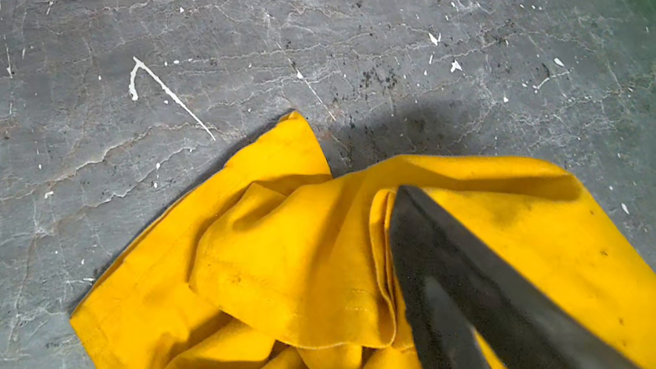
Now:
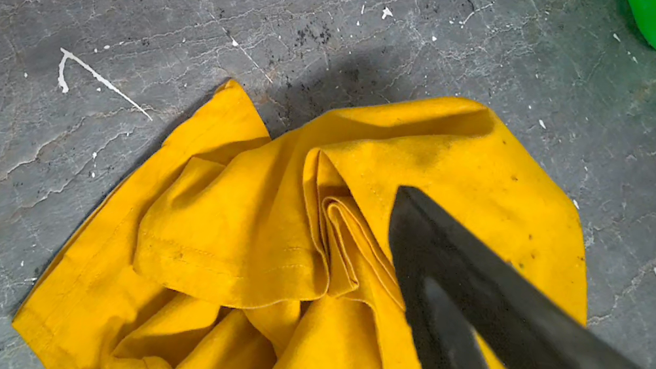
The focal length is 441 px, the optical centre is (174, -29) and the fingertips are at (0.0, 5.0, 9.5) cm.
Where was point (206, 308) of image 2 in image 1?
[261, 340]
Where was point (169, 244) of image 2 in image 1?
[227, 266]
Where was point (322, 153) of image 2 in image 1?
[391, 196]
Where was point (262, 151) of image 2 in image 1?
[325, 188]
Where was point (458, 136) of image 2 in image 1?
[540, 199]
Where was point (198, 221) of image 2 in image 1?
[257, 248]
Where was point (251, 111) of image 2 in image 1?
[313, 146]
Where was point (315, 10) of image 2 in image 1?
[382, 53]
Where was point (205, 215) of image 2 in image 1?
[266, 243]
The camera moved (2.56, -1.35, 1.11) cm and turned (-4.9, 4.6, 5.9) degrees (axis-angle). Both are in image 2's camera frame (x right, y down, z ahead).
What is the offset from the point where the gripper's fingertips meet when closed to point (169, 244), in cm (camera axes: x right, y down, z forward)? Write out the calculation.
In image 1: (227, 266)
Lens distortion: small
With the camera's turn undone = (227, 266) rotated by (4.9, -4.6, -5.9) degrees = (216, 207)
Disparity in x = 216 − 169 = 47 px
Pixels from centre = 216 − 174 = 42 px
Depth = (focal length × move right − pixels from centre × move ahead) ÷ disparity = (441 × 2.56 − 42 × 1.11) ÷ 47 = (1128.96 − 46.62) ÷ 47 = 1082.34 ÷ 47 = 23.0 cm
Right of the camera ≈ -0.3 cm
Down from the camera ≈ 13.3 cm
Offset = (right, down, depth) − fingertips = (-0.3, 13.3, 23.0) − (0.0, 5.0, 9.5) = (-0.3, 8.3, 13.5) cm
Between the fingers? no
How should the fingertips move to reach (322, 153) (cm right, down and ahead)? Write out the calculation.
In image 1: (391, 196)
Lens distortion: small
With the camera's turn undone = (391, 196) rotated by (4.9, -4.6, -5.9) degrees = (360, 124)
Disparity in x = 360 − 322 = 38 px
Pixels from centre = 360 − 174 = 186 px
Depth = (focal length × move right − pixels from centre × move ahead) ÷ disparity = (441 × 2.56 − 186 × 1.11) ÷ 38 = (1128.96 − 206.46) ÷ 38 = 922.5 ÷ 38 = 24.3 cm
Right of the camera ≈ 8.2 cm
Down from the camera ≈ 9.4 cm
Offset = (right, down, depth) − fingertips = (8.2, 9.4, 24.3) − (0.0, 5.0, 9.5) = (8.2, 4.4, 14.8) cm
Between the fingers? no
